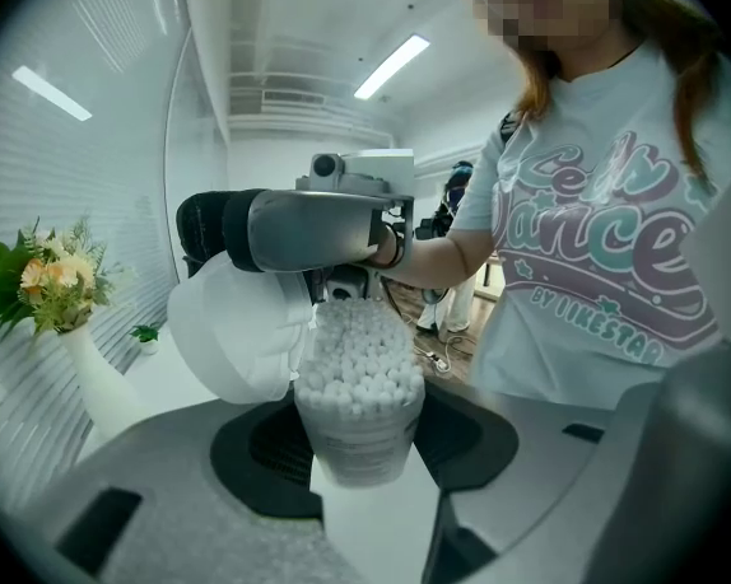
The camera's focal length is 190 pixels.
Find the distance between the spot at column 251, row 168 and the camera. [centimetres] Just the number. 230
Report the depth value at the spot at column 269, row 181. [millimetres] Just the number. 2495
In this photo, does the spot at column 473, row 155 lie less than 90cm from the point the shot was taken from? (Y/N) N
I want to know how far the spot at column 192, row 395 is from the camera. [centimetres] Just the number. 27
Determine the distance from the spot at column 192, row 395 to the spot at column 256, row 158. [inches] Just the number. 129
